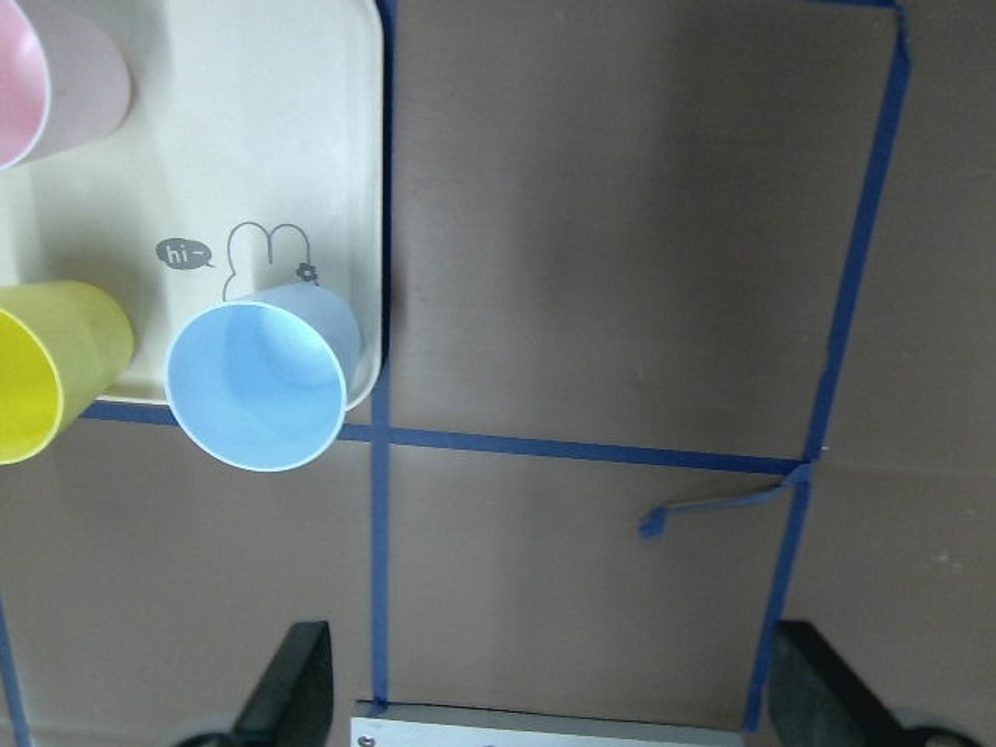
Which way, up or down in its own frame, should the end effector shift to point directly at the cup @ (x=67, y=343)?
up
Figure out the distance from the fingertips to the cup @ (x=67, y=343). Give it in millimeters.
267 millimeters
